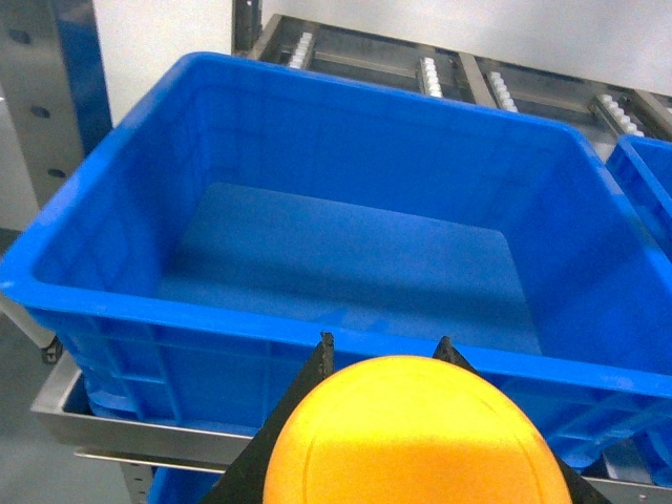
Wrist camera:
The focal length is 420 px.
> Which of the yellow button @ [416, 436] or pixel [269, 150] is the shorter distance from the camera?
The yellow button @ [416, 436]
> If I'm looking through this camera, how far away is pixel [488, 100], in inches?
32 in
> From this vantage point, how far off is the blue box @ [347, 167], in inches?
19 in
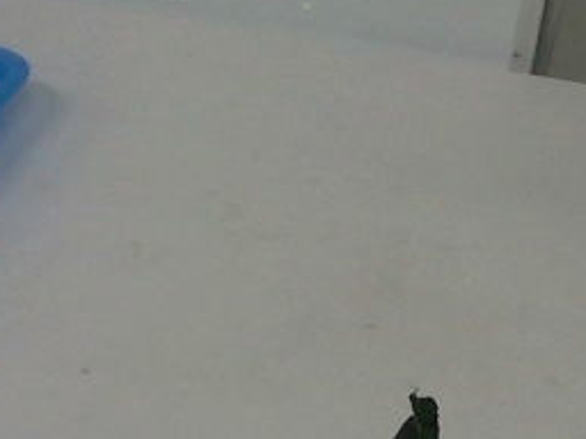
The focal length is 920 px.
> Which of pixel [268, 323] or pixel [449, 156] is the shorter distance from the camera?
Pixel [268, 323]
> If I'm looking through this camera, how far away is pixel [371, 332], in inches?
20 in
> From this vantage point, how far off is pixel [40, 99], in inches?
26 in
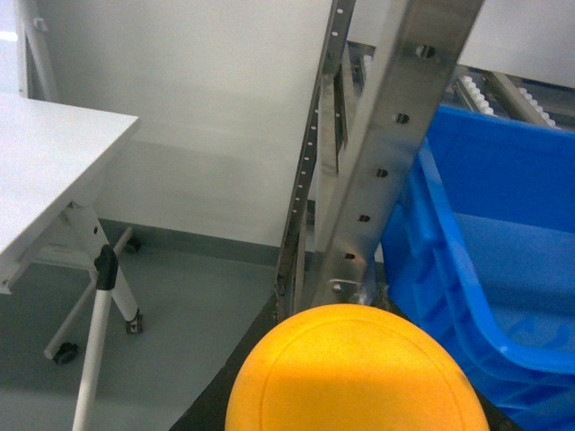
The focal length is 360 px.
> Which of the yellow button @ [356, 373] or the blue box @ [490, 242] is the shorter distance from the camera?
The yellow button
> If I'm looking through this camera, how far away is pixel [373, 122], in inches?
11 in
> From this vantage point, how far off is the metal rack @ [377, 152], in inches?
12 in
